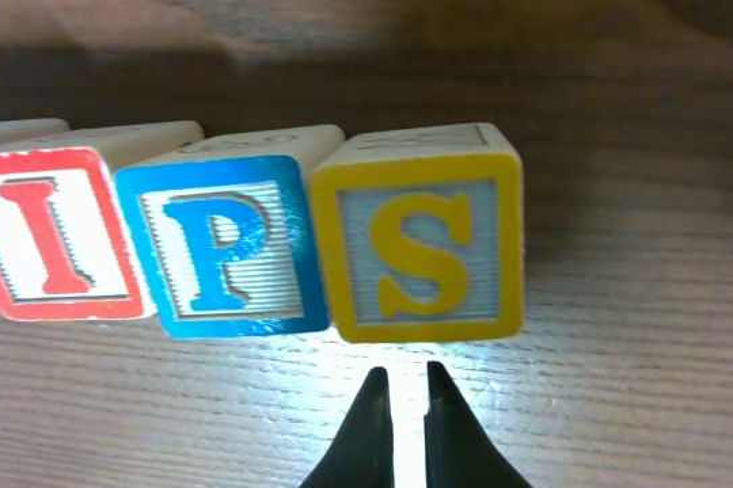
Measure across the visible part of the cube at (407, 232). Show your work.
Actual size: about 3.0 cm
Endpoints: (316, 232), (521, 232)
Apparent size = 521 - 316 = 205 px
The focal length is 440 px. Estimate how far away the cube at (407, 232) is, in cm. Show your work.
Depth = focal length * actual size / apparent size = 440 * 3.0 / 205 = 6.4 cm
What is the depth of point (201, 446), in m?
0.127
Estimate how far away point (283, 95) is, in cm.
8.8
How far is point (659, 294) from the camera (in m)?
0.095
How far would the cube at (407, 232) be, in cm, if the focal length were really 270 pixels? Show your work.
Depth = focal length * actual size / apparent size = 270 * 3.0 / 205 = 4.0 cm
